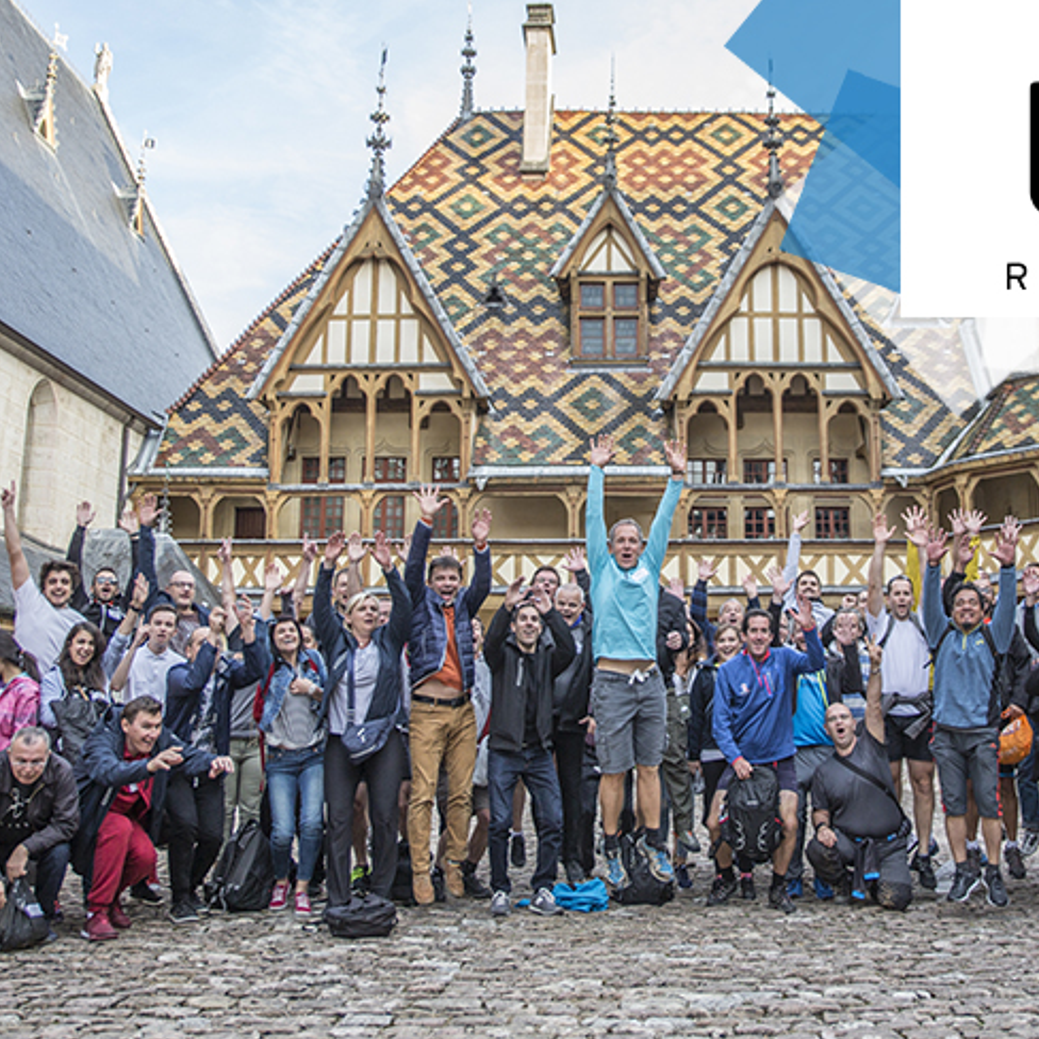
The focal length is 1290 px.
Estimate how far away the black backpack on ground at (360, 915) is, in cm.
652.7
